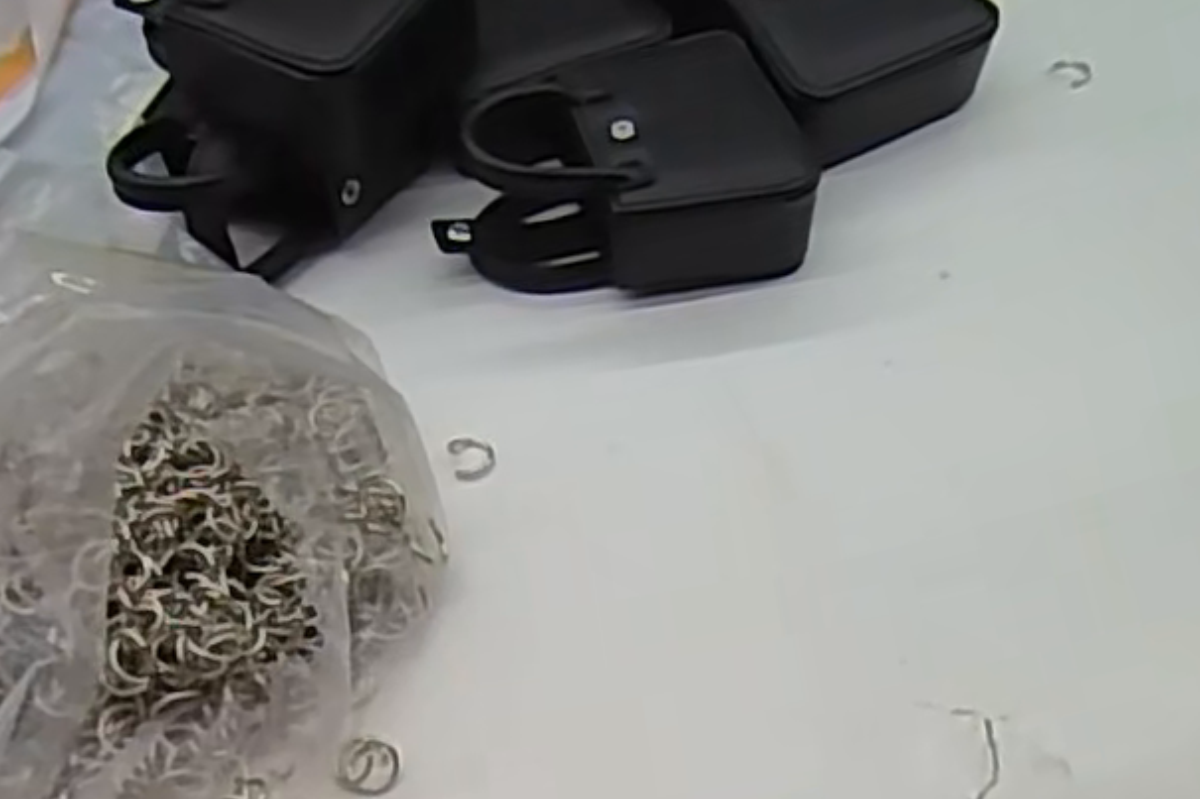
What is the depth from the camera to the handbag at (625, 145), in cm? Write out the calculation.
Edge pixels: (430, 228), (818, 167)
Physical size across the line of sight ≈ 11.7 cm
Size in the image = sqrt((818 - 430)^2 + (228 - 167)^2) = 393 px
Focal length ≈ 1240 px
Depth = focal length * physical size / size in the image = 1240 * 11.7 / 393 = 36.9 cm
